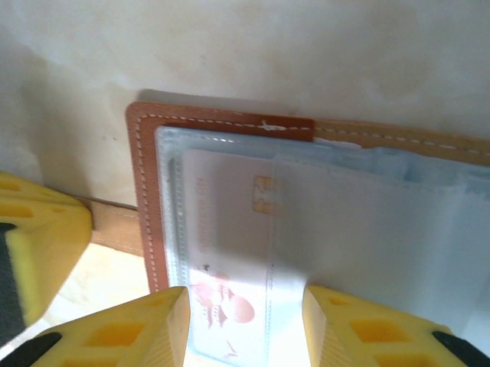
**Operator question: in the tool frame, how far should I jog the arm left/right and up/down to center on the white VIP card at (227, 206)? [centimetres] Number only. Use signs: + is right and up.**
[-0.6, 2.6]

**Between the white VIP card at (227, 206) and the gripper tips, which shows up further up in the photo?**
the white VIP card at (227, 206)

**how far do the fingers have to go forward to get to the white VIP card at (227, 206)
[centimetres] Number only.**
1.3

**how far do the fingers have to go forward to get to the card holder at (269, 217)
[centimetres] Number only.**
0.9

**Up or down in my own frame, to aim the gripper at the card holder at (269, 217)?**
up

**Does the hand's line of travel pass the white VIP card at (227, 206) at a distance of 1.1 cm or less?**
no

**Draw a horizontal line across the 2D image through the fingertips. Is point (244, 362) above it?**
no

